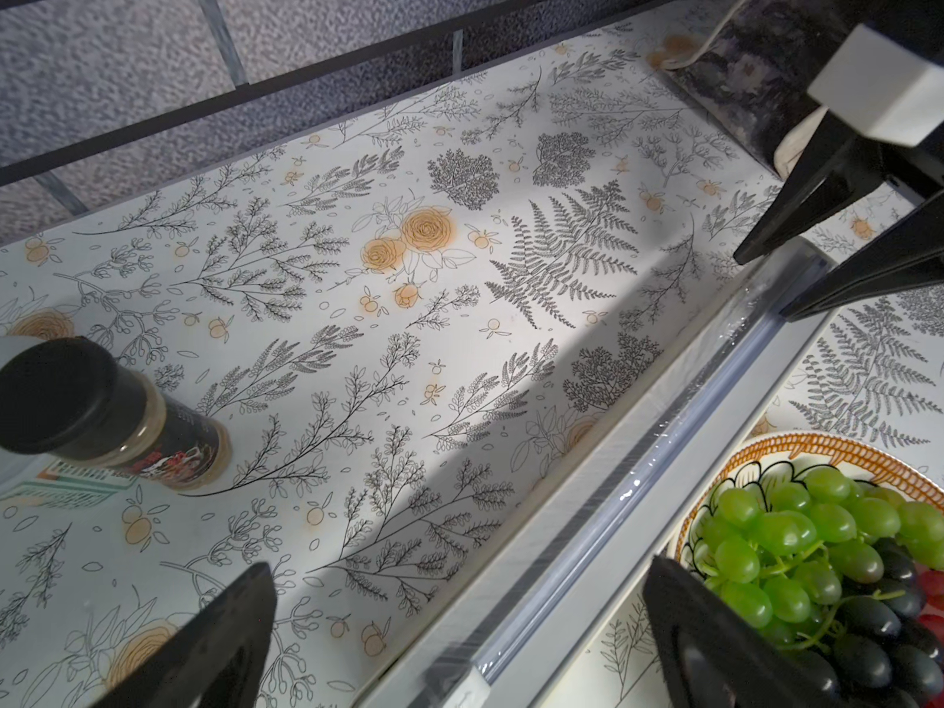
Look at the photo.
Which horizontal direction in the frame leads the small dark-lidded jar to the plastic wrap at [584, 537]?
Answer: right
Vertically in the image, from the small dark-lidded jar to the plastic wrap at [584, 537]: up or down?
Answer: down
